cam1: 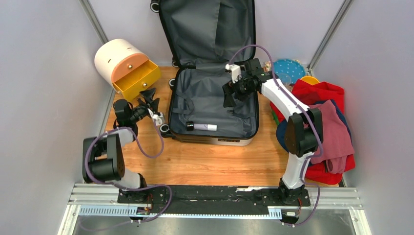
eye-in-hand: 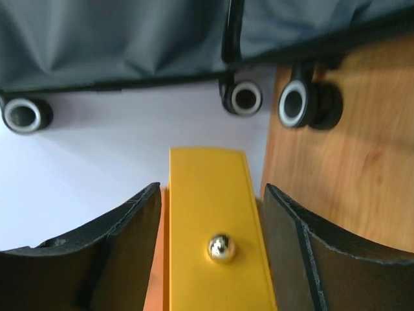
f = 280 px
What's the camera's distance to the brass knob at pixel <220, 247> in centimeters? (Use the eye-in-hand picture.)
21.2 centimeters

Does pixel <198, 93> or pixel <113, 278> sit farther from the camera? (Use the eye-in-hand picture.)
Pixel <198, 93>

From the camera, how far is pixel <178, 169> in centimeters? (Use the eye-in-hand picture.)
26.6 centimeters

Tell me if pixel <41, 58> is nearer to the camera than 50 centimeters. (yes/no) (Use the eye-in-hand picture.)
Yes

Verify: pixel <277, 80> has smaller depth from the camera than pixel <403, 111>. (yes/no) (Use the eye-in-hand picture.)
No

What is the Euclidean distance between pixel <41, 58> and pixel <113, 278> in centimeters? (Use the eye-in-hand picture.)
39.0 centimeters

